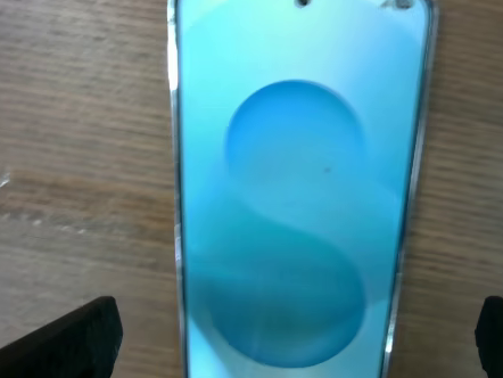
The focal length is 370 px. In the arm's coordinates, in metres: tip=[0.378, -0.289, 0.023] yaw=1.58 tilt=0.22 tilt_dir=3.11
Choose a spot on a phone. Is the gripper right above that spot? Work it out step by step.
Phone: pixel (299, 56)
Where the gripper would land: (298, 271)
Error right in the image ≈ 0.000 m
Error up in the image ≈ 0.067 m
Image right, in the arm's axes = (cos(yaw), sin(yaw)) = (cos(1.58), sin(1.58)) = (-0.009, 1.000)
Image up, in the arm's axes = (-sin(yaw), cos(yaw)) = (-1.000, -0.009)
Move = error right × image right + error up × image up = 0.000 × (-0.009, 1.000) + 0.067 × (-1.000, -0.009) = (-0.067, -0.001) m
Goal = tip + move = (0.378, -0.289) + (-0.067, -0.001) = (0.311, -0.290) m
Distance to move = √((-0.067)² + (-0.001)²) = 0.067 m
Lined up (within 0.02 m)? 0.067 ≥ 0.02, so no
